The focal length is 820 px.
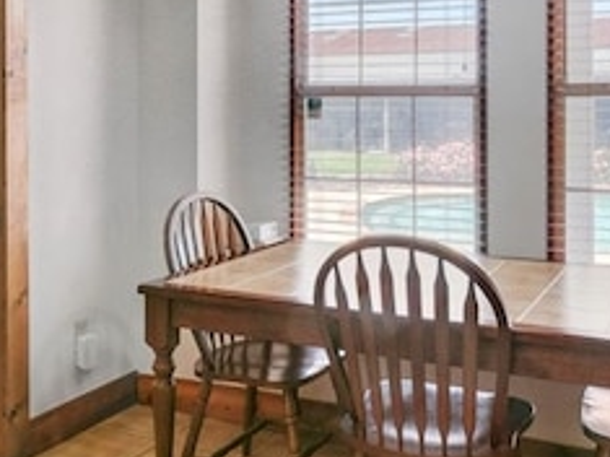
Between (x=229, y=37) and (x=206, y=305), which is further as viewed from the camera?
(x=229, y=37)

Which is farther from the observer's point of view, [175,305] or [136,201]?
[136,201]

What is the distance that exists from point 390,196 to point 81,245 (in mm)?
1248

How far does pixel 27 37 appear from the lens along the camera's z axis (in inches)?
114

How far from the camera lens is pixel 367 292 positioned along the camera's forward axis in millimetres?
1985

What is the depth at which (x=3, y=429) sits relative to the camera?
2.99 m

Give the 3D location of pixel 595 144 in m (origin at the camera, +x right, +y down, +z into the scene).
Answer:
(1.04, -0.31, 2.95)

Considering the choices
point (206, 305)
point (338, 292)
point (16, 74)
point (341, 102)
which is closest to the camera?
point (338, 292)

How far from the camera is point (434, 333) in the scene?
6.46 feet

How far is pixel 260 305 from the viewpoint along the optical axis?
7.53 feet

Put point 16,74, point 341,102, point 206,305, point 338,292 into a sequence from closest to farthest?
1. point 338,292
2. point 206,305
3. point 16,74
4. point 341,102

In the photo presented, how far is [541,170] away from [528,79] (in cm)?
33

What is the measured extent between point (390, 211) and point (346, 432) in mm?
1337

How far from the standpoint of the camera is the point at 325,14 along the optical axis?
335 cm

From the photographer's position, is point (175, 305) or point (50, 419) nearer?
point (175, 305)

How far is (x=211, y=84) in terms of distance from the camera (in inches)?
133

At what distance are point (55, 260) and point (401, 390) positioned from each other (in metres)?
1.66

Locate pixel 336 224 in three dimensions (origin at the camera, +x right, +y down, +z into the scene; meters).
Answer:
(0.13, -0.03, 3.46)

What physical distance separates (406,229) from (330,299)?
1.20 meters

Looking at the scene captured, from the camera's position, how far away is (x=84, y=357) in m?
3.33

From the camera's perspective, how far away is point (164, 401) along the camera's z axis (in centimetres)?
249

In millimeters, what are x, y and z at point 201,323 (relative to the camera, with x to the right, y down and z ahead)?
(-300, 262, 2425)

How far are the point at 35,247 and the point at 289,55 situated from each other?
1284mm
